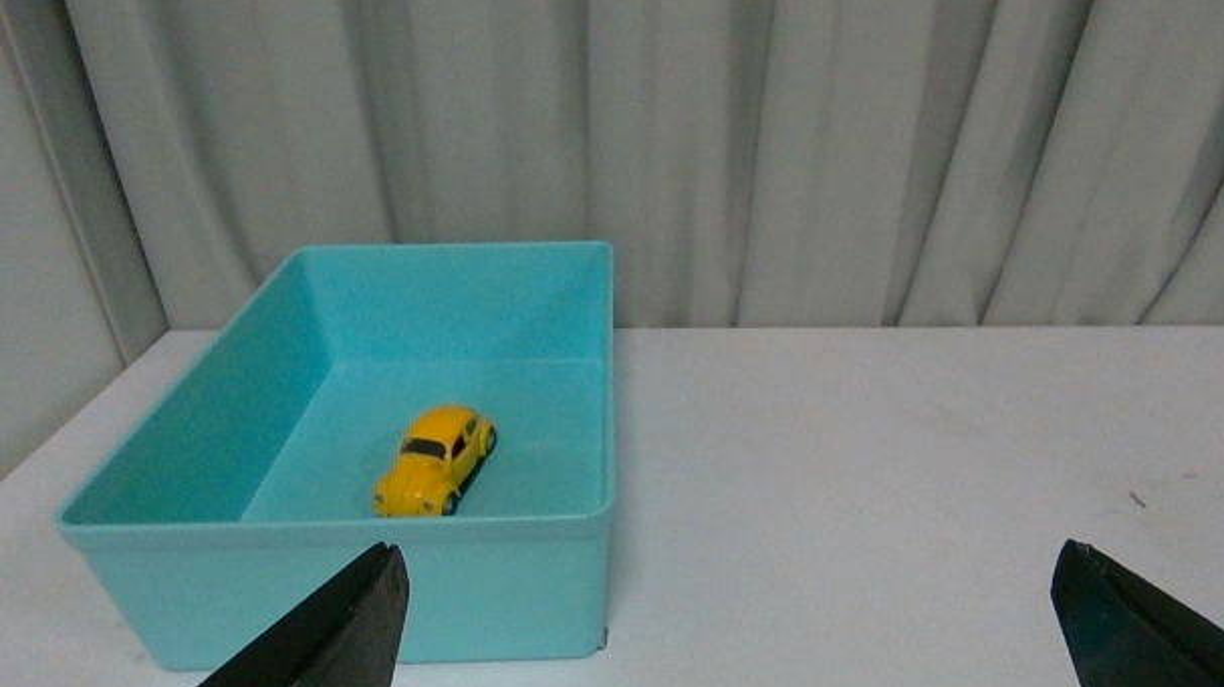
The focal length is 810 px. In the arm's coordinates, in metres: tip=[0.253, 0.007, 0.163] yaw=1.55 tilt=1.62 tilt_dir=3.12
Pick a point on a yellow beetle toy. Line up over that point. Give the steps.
Yellow beetle toy: pixel (438, 460)
Going straight down, the gripper lands: below the picture
Error right in the picture ≈ -0.122 m
Error up in the picture ≈ 0.309 m
Picture right, in the arm's axes = (cos(yaw), sin(yaw)) = (cos(1.55), sin(1.55)) = (0.021, 1.000)
Picture up, in the arm's axes = (-sin(yaw), cos(yaw)) = (-1.000, 0.021)
Move = error right × picture right + error up × picture up = -0.122 × (0.021, 1.000) + 0.309 × (-1.000, 0.021) = (-0.312, -0.116) m
Target = tip + move = (0.253, 0.007) + (-0.312, -0.116) = (-0.059, -0.109) m
Distance to move = √((-0.312)² + (-0.116)²) = 0.333 m
Lined up already (within 0.02 m)? 0.333 ≥ 0.02, so no
